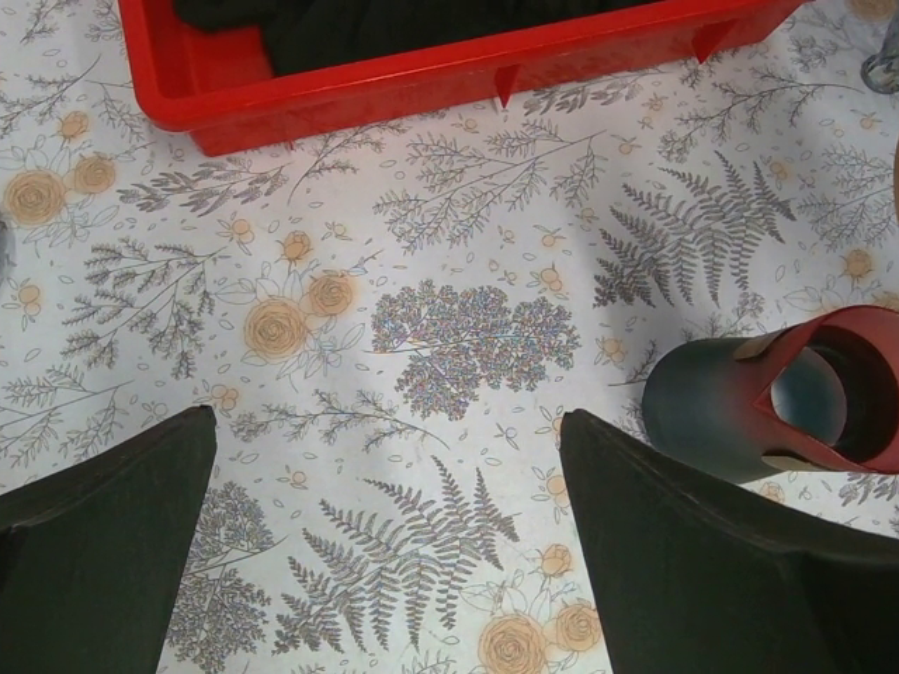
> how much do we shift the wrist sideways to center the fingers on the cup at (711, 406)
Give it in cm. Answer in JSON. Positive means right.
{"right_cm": 16.5}
